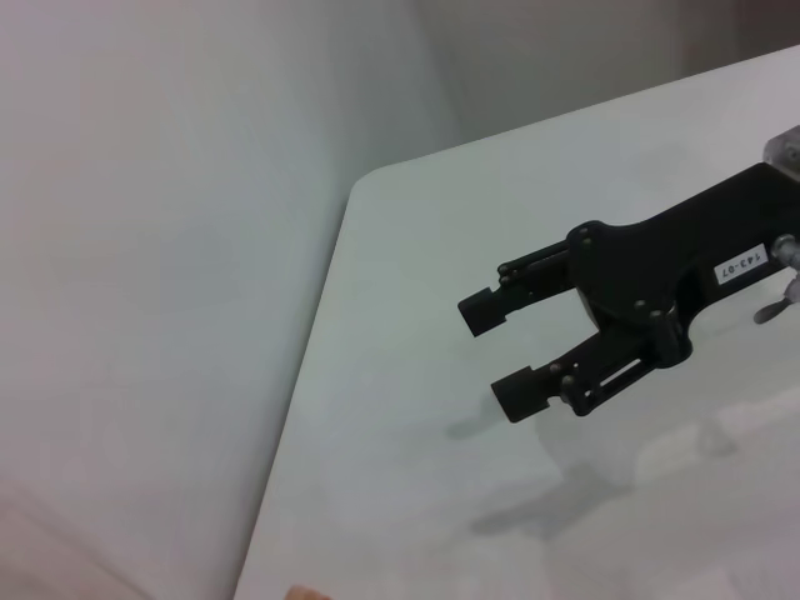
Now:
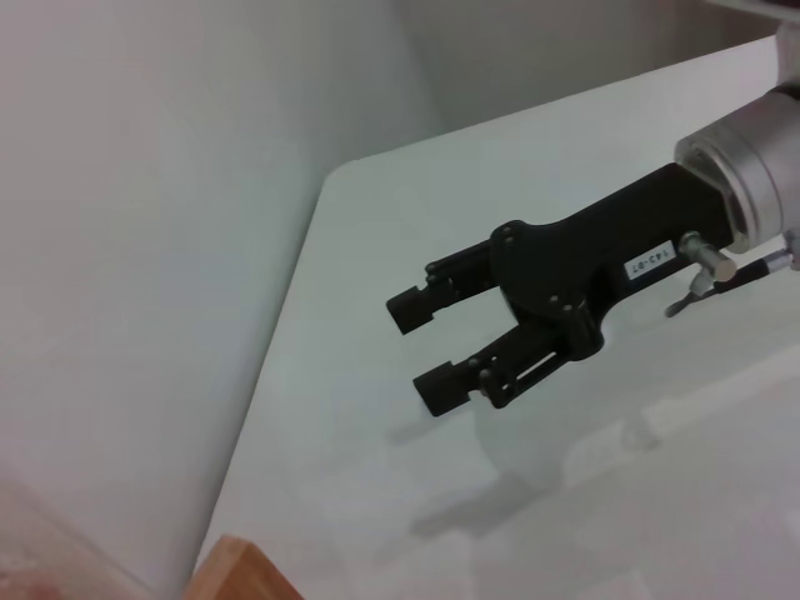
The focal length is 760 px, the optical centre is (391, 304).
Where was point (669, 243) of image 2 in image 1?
[761, 246]
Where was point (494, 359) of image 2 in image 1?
[576, 365]
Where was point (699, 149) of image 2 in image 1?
[793, 148]
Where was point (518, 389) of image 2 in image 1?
[601, 396]
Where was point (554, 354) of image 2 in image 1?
[639, 361]
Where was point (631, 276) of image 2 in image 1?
[721, 281]
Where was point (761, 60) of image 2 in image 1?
out of view
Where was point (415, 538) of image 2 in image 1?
[475, 544]
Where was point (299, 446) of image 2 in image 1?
[347, 446]
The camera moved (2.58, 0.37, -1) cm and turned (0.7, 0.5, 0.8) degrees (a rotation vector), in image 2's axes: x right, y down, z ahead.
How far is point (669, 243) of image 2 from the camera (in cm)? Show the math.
Match in image 1: (761, 246)
Lens distortion: small
Without the rotation = (761, 246) rotated by (-0.7, -0.5, -0.8) degrees = (752, 250)
Parallax in x = 752 - 669 = 83 px
Pixels from centre = 752 - 391 = 361 px
Depth = (focal length * move right - pixels from centre * move ahead) / parallax = (760 * 2.58 - 361 * (-1)) / 83 = (1960.8 - (-361)) / 83 = 2321.8 / 83 = 28.0 cm
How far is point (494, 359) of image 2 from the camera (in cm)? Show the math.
Match in image 1: (576, 365)
Lens distortion: small
Without the rotation = (576, 365) rotated by (-0.7, -0.5, -0.8) degrees = (570, 372)
Parallax in x = 570 - 494 = 76 px
Pixels from centre = 570 - 391 = 179 px
Depth = (focal length * move right - pixels from centre * move ahead) / parallax = (760 * 2.58 - 179 * (-1)) / 76 = (1960.8 - (-179)) / 76 = 2139.8 / 76 = 28.2 cm
